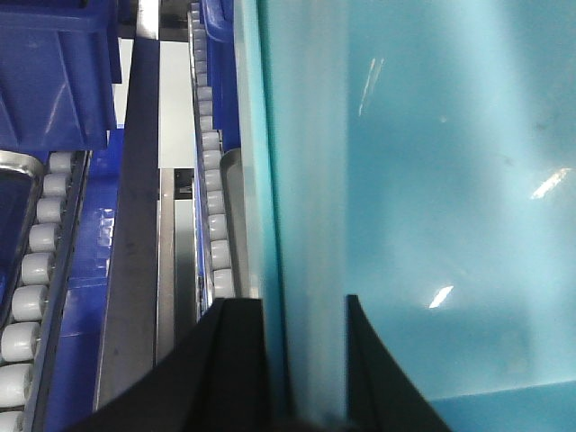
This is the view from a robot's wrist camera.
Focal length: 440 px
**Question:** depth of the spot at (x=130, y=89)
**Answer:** 54.0 cm, roughly.

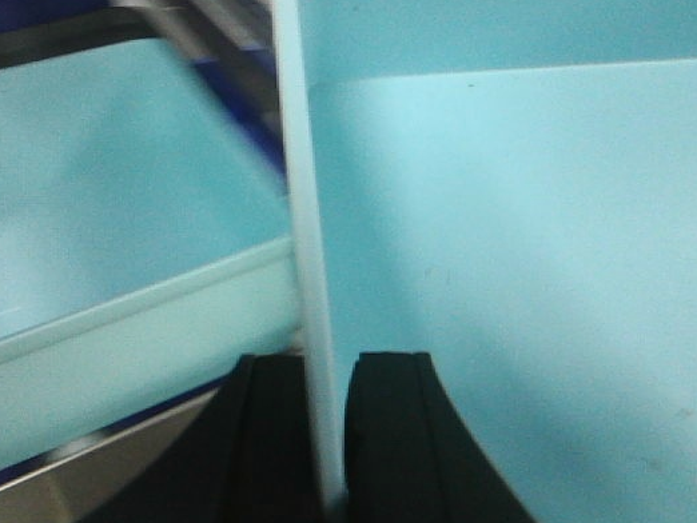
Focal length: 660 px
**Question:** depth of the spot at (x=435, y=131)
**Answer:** 22.5 cm, roughly.

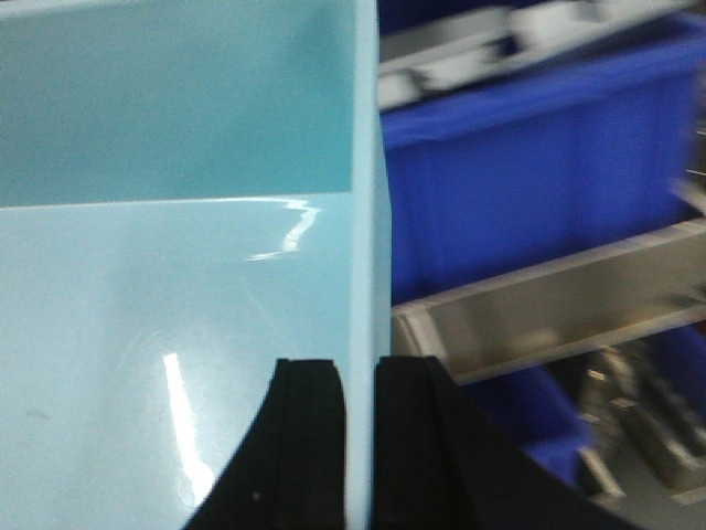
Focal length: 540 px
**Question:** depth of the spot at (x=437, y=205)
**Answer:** 44.1 cm, roughly.

